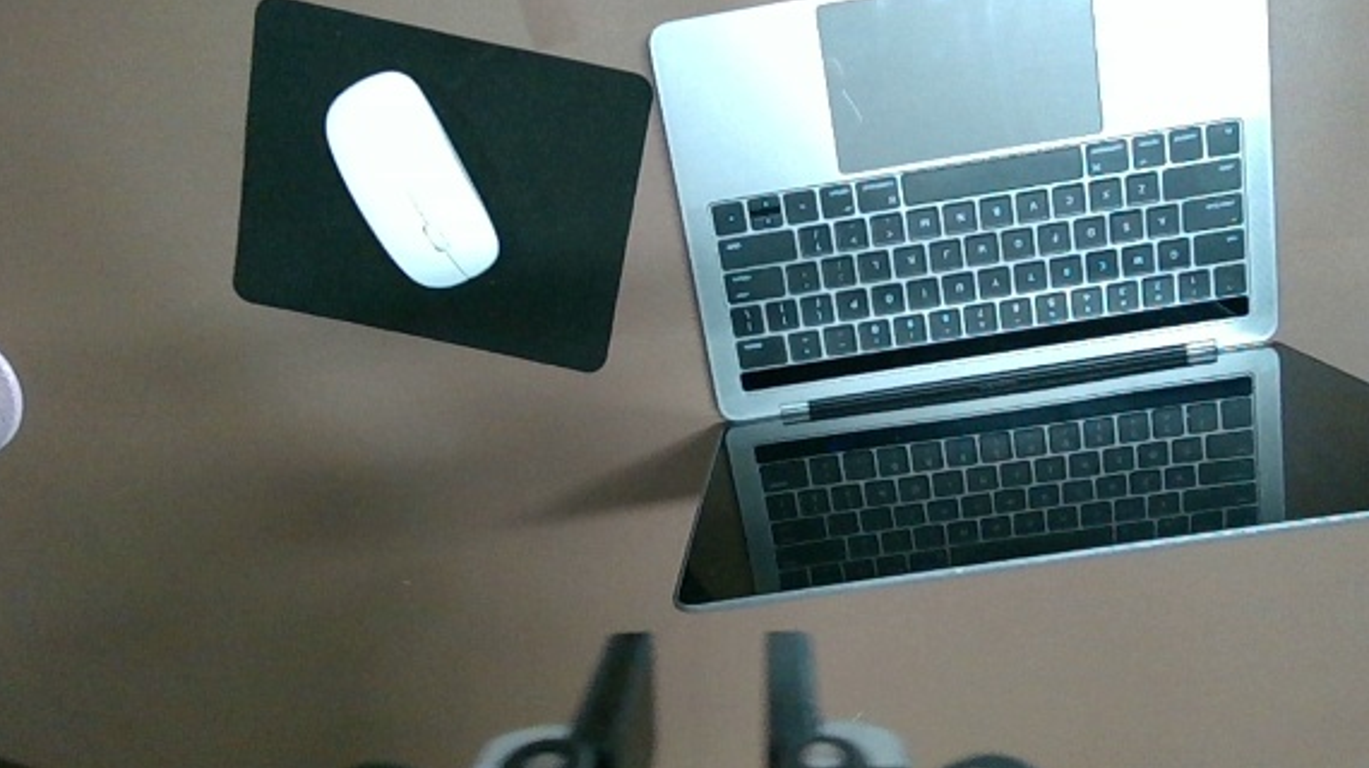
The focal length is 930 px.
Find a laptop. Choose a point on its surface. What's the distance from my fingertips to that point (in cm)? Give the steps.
Where the fingertips would meet: at (708, 688), depth ≈ 16.4 cm
Laptop: at (981, 183), depth ≈ 47.7 cm
Forward = object depth − fingertip depth = 47.7 − 16.4 = 31.3 cm
Right of the fingertips ≈ 12.0 cm
Down from the fingertips ≈ -14.1 cm
Straight-line distance = √(forward² + right² + down²) = √(31.3² + 12.0² + (-14.1)²) = 36.4 cm
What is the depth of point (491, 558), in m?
0.543
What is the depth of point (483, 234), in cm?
48.1
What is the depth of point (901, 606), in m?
0.545
